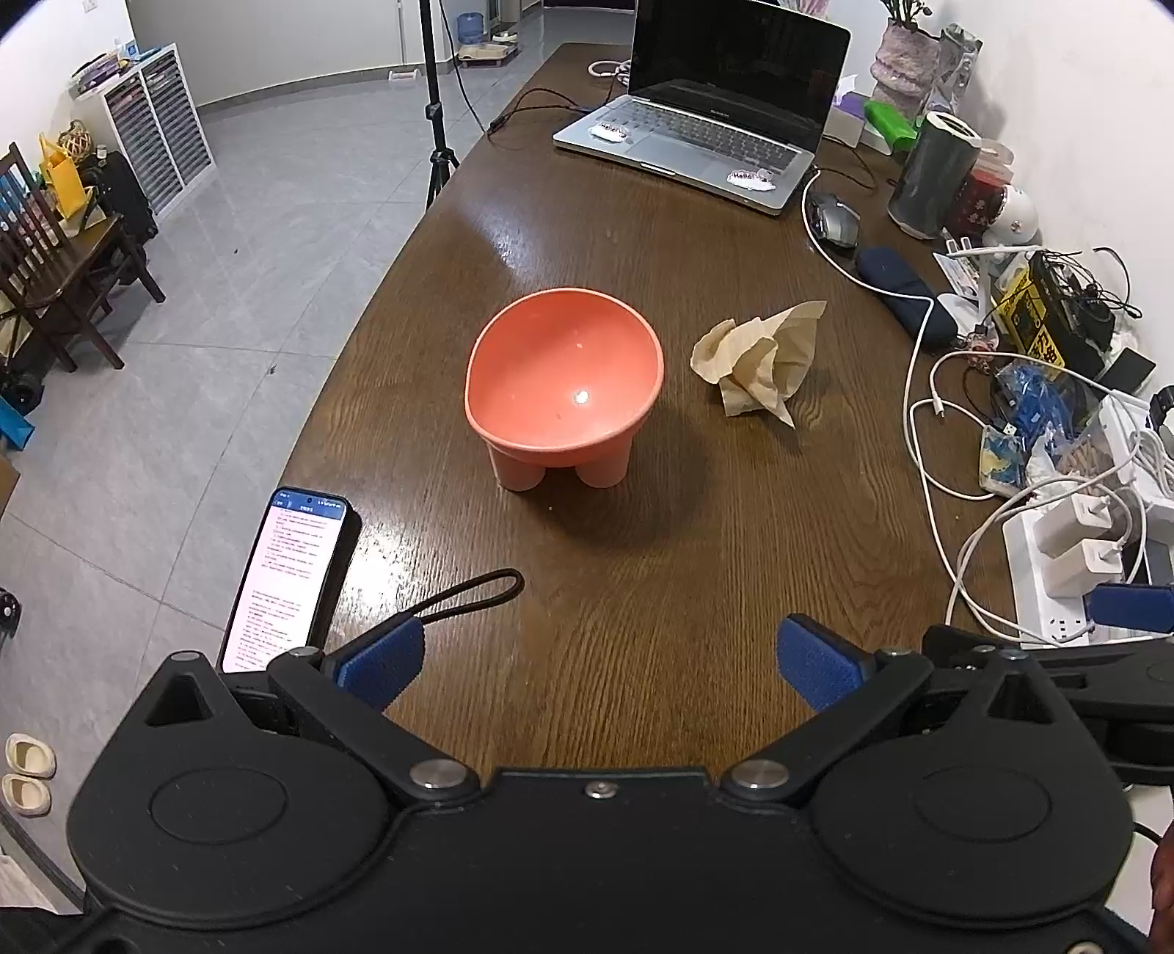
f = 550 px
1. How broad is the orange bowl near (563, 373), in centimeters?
About 13.4 cm.
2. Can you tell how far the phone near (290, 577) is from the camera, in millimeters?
The depth is 363 mm.
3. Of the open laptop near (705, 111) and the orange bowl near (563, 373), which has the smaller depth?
The orange bowl.
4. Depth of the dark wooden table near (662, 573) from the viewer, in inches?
Its depth is about 15.1 in.
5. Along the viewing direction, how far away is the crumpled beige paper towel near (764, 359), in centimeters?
Depth: 40.2 cm.
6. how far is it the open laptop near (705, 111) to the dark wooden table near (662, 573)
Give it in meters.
It comes to 0.731 m.
